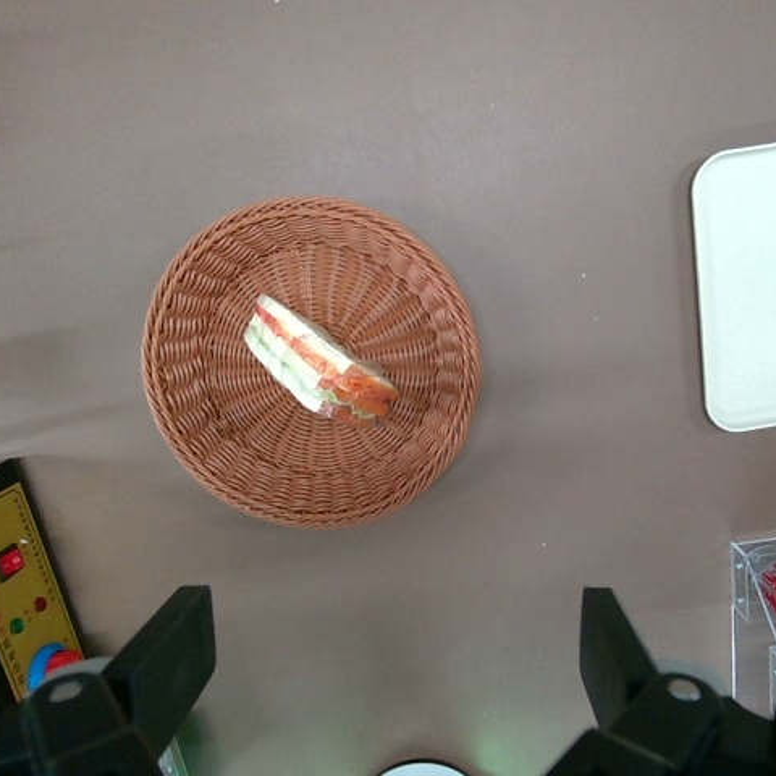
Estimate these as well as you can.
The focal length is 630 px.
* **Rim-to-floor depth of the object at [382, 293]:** 4.5 cm
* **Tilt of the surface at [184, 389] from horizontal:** 58 degrees
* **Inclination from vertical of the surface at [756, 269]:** 90 degrees
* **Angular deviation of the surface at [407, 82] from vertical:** 90 degrees
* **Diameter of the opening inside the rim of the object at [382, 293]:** 27.4 cm
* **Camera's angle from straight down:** 13 degrees
